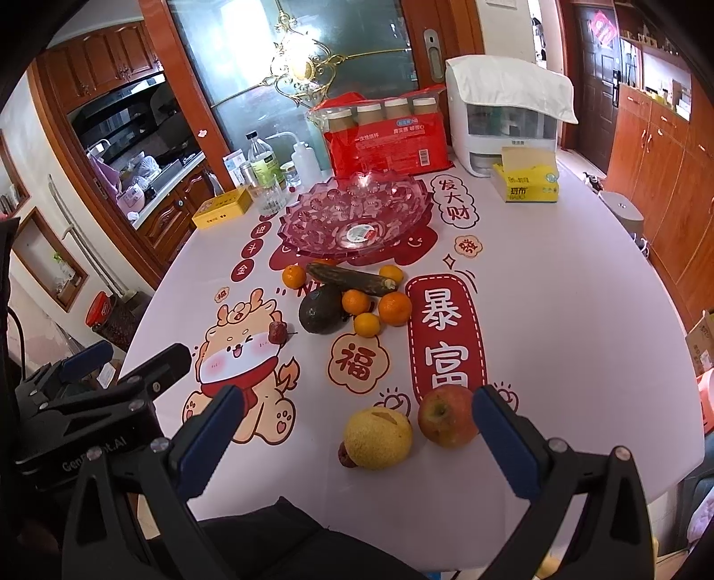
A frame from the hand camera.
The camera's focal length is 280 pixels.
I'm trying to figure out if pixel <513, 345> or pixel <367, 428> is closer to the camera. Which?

pixel <367, 428>

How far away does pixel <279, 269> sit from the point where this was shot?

497 mm

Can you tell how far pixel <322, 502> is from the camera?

247 mm

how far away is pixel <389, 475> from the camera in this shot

254 mm

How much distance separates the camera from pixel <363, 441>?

225 mm

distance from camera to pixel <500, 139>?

447 mm

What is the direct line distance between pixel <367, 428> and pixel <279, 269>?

359 mm

